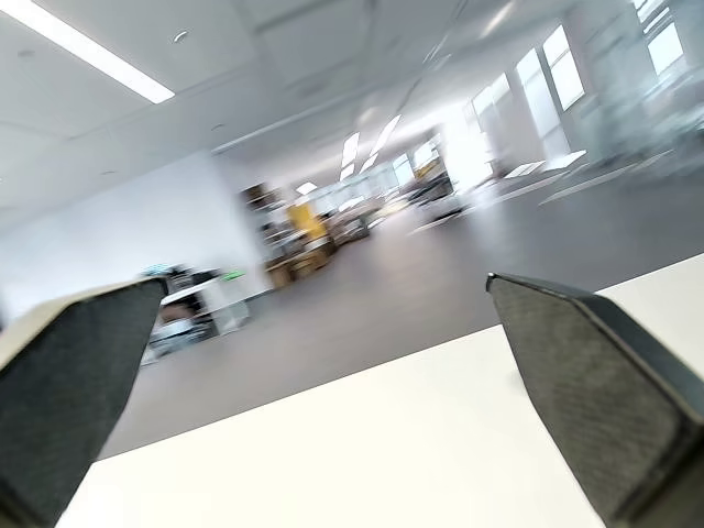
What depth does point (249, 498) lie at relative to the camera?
0.373 meters

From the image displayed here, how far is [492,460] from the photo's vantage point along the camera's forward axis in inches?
11.76

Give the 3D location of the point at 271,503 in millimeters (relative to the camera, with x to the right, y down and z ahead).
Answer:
(-84, 239, 354)

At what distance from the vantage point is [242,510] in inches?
14.12

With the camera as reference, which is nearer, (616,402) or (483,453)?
(616,402)

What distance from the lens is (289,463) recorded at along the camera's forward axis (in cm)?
40.8

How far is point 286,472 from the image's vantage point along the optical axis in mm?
396

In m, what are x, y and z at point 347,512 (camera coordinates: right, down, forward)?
(-0.003, 0.213, 0.304)

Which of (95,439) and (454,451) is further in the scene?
(454,451)

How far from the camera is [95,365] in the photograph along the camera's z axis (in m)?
0.066

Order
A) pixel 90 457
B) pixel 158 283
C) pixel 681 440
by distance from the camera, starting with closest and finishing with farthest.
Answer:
pixel 681 440, pixel 90 457, pixel 158 283

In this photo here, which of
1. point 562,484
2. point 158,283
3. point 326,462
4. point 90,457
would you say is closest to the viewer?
point 90,457

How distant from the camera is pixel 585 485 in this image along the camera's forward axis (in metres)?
0.061

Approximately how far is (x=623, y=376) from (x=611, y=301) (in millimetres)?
15

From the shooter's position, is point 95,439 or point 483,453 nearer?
point 95,439

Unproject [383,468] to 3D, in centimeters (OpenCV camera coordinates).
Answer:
(3.3, 19.4, 34.1)

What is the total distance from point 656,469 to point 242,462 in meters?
0.499

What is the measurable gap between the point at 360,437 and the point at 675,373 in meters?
0.405

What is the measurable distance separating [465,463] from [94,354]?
1.070 ft

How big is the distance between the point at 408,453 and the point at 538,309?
32.8 cm

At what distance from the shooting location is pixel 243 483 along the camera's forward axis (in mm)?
405

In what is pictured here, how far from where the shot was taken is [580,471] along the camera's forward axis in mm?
62

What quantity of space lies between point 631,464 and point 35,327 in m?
0.097
